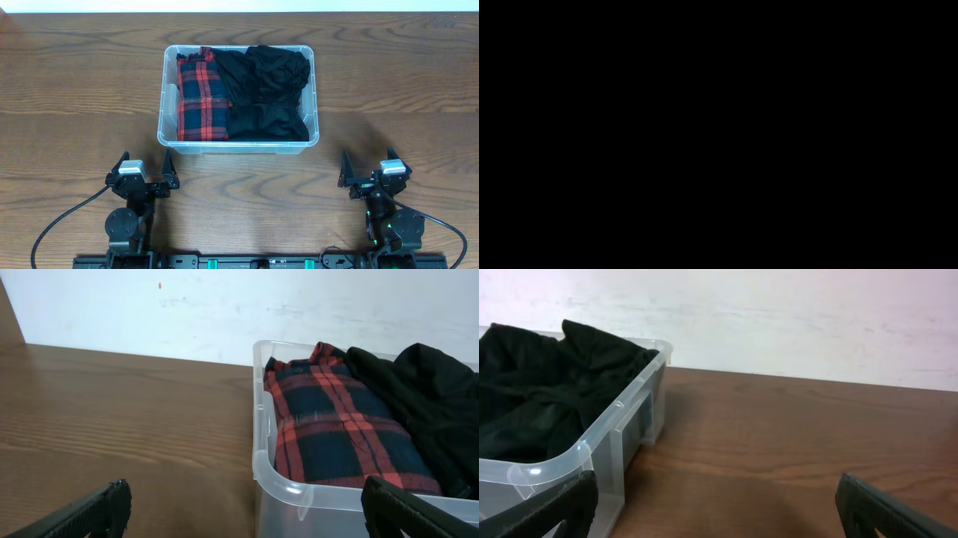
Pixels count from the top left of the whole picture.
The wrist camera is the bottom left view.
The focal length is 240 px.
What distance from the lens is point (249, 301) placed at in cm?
53.4

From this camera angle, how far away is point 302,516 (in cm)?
14.3

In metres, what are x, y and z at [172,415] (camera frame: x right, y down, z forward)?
(-0.115, 0.020, 0.406)

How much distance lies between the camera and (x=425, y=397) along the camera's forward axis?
1.109ft

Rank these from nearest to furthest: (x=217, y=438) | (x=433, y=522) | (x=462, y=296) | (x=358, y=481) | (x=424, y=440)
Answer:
(x=433, y=522) < (x=358, y=481) < (x=424, y=440) < (x=217, y=438) < (x=462, y=296)

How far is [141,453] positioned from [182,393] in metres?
0.17

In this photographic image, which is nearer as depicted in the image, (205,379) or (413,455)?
(413,455)

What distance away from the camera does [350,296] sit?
52.6cm

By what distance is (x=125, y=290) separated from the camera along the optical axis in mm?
528

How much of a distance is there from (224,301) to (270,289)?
0.10 m

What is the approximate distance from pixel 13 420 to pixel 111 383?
0.529 ft

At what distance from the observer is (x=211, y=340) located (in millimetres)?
584

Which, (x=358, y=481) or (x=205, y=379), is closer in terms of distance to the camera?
(x=358, y=481)

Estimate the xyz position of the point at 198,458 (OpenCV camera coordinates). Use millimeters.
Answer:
(-58, 74, 330)

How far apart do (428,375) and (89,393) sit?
0.55 meters

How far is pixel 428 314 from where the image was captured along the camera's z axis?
54.2cm

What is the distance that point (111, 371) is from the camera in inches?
20.42
